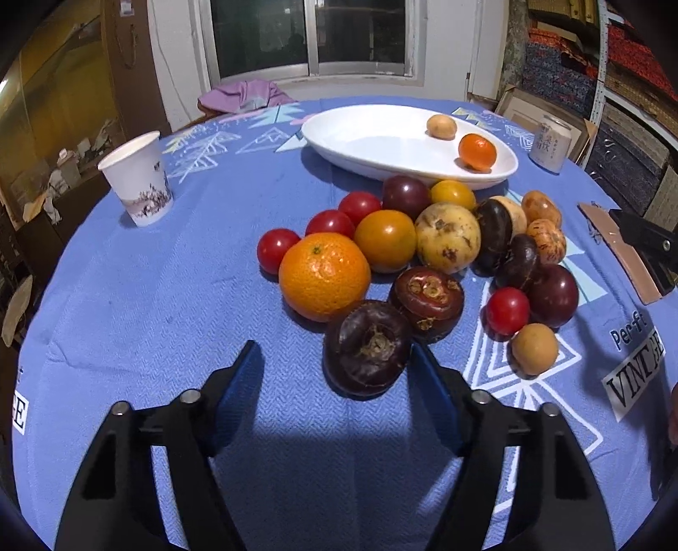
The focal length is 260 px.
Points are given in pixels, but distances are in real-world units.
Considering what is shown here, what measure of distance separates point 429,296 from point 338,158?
146mm

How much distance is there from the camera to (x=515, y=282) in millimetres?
127

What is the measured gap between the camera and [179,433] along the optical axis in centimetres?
5.2

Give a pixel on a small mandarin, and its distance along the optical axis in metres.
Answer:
(477, 151), 0.219 metres

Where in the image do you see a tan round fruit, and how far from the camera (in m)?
[442, 126], 0.293 m

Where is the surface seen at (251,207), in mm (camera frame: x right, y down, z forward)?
(-74, -64, 218)

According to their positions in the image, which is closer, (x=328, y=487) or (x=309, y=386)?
(x=328, y=487)

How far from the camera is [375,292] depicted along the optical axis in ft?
0.51

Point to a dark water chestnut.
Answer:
(366, 347)

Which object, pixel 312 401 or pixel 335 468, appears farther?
pixel 312 401

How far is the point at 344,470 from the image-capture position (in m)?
0.09

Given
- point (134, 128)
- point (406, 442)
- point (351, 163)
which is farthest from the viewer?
point (134, 128)

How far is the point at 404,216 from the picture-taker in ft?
0.48

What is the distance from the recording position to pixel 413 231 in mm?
146

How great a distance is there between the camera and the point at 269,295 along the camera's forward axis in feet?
0.51

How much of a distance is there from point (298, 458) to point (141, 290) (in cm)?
16.2

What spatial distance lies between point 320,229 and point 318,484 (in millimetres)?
136

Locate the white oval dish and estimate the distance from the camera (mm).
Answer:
[360, 140], 299 mm

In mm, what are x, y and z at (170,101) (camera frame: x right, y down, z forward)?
(-849, -919, 908)

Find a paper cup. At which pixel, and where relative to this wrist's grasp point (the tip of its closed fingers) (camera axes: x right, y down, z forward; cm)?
[138, 178], offset (-18.4, -12.9, 4.9)

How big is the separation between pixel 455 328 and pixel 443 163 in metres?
0.21

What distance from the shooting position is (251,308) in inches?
5.84
